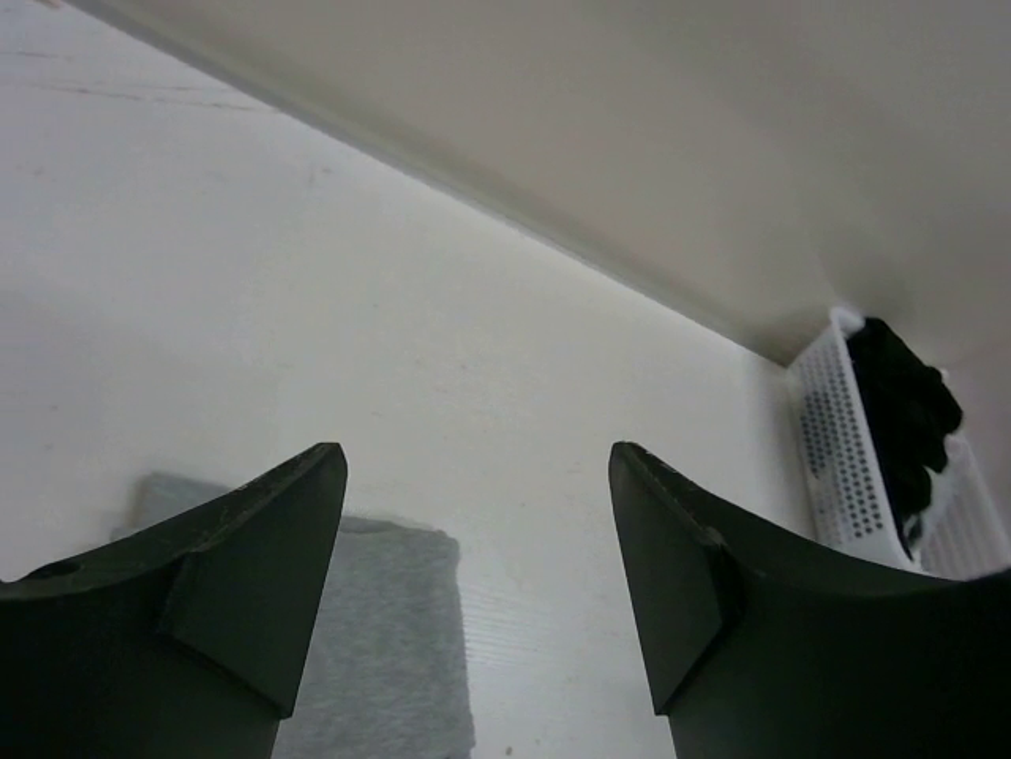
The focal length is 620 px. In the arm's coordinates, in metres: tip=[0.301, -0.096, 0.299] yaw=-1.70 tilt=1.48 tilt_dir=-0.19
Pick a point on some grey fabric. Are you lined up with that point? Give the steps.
Grey fabric: pixel (384, 694)
Going straight down, the gripper lands at: (222, 650)
Gap right in the image ≈ 0.092 m
Gap up in the image ≈ -0.020 m
Image right, in the arm's axes = (cos(yaw), sin(yaw)) = (cos(-1.70), sin(-1.70)) = (-0.129, -0.992)
Image up, in the arm's axes = (-sin(yaw), cos(yaw)) = (0.992, -0.129)
Move = gap right * image right + gap up * image up = 0.092 * (-0.129, -0.992) + (-0.020) * (0.992, -0.129) = (-0.032, -0.089) m
Goal = tip + move = (0.301, -0.096) + (-0.032, -0.089) = (0.269, -0.185) m
Distance to move = sqrt((-0.032)^2 + (-0.089)^2) = 0.095 m
Lined up (within 0.02 m)? 0.095 >= 0.02, so no
